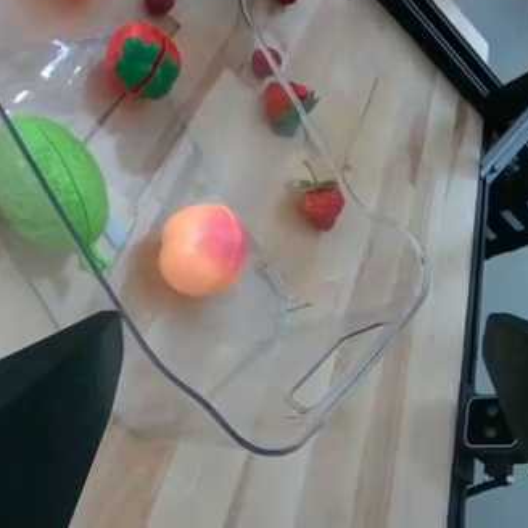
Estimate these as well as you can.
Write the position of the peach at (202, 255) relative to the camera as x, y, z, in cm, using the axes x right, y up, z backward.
(-3.1, -0.5, -28.6)
